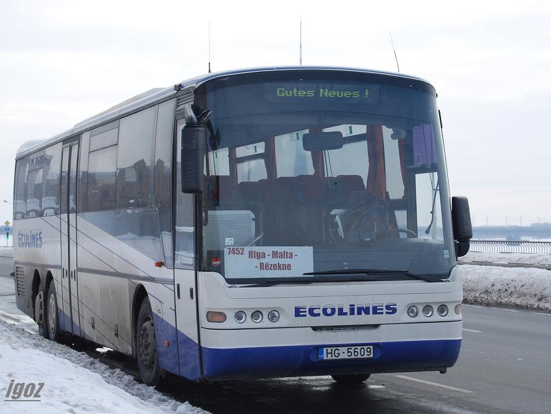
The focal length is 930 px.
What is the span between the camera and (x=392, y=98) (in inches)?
364

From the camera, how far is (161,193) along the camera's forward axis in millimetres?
9953

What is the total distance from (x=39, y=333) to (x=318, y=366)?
9279 millimetres

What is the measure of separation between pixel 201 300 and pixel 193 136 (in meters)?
1.51

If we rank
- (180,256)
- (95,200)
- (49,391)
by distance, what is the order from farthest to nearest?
1. (95,200)
2. (180,256)
3. (49,391)

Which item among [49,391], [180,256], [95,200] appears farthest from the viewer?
[95,200]

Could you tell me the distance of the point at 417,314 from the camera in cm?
880

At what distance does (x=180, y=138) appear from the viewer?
9.50 metres

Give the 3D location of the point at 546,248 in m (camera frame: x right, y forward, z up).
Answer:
(10.70, 36.62, -1.65)

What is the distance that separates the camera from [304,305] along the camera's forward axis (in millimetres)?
8484

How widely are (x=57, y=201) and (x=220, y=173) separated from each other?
282 inches

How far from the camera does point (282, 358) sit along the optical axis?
8461 millimetres

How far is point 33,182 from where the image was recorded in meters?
17.4

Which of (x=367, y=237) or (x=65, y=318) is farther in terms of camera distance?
(x=65, y=318)

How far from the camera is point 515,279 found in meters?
25.0

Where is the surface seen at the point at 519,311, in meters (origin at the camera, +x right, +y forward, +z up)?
(5.74, 21.86, -2.45)

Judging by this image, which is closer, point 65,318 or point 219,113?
point 219,113

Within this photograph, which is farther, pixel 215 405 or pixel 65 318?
pixel 65 318

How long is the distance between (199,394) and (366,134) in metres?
3.41

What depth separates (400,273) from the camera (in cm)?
877

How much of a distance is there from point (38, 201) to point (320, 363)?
9544 mm

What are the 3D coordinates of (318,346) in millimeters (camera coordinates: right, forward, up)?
(391, 8531, -1279)

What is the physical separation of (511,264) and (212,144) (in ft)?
75.7
